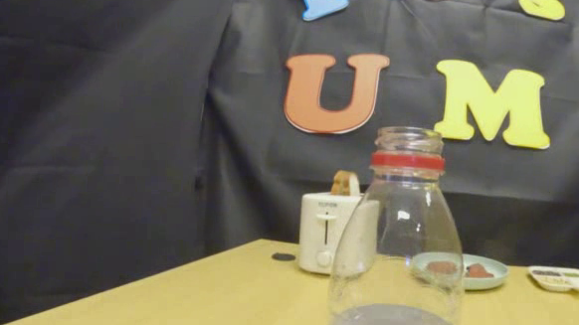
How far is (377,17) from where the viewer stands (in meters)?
0.98

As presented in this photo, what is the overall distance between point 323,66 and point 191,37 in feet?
1.55

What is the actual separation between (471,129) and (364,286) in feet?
2.78

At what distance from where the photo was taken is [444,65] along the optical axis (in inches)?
34.33

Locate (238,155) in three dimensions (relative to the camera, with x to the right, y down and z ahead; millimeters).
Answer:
(-159, -29, 1004)

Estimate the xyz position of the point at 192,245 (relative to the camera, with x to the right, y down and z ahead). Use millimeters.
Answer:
(-323, 283, 987)

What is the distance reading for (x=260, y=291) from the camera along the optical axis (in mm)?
481

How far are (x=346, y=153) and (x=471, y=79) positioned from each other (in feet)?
1.49

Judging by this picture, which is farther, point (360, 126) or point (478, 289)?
point (360, 126)

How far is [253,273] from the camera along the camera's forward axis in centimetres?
57.7

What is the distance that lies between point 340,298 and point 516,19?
1.21 metres

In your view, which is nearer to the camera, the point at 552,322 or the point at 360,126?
the point at 552,322

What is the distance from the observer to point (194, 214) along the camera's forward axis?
3.303 ft

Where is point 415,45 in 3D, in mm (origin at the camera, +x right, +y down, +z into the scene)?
(355, -442, 915)

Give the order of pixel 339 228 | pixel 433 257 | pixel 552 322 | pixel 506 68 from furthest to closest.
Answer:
1. pixel 506 68
2. pixel 339 228
3. pixel 552 322
4. pixel 433 257

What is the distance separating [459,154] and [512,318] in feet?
1.91

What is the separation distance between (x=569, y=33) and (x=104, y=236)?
1.64m

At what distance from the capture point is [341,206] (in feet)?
1.87

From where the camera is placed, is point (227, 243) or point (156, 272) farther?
point (227, 243)

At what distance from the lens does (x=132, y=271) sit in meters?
0.81

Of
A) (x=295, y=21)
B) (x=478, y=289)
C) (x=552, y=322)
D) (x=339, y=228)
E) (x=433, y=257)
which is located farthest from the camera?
(x=295, y=21)

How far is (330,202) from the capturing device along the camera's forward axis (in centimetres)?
57.7

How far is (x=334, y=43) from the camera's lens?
1.00 meters
